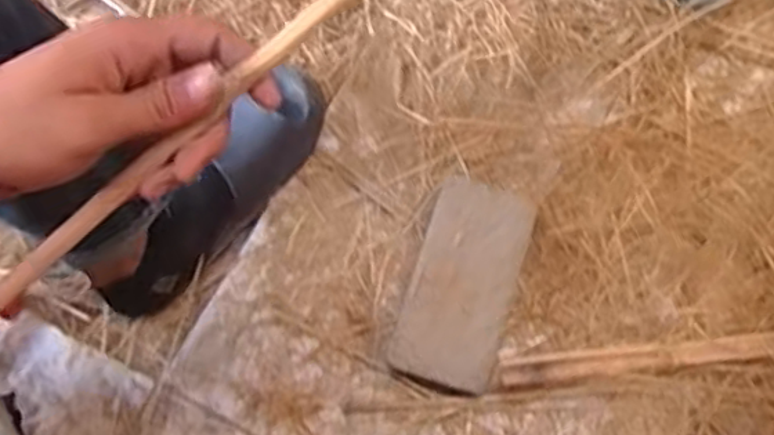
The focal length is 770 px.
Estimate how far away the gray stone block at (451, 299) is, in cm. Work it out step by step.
Endpoints: (493, 186), (428, 382)
Real size ~ 21.8 cm
Apparent size = sqrt((493 - 428)**2 + (382 - 186)**2) = 206 px
Distance from the camera = focal length * real size / apparent size = 770 * 21.8 / 206 = 81.5 cm
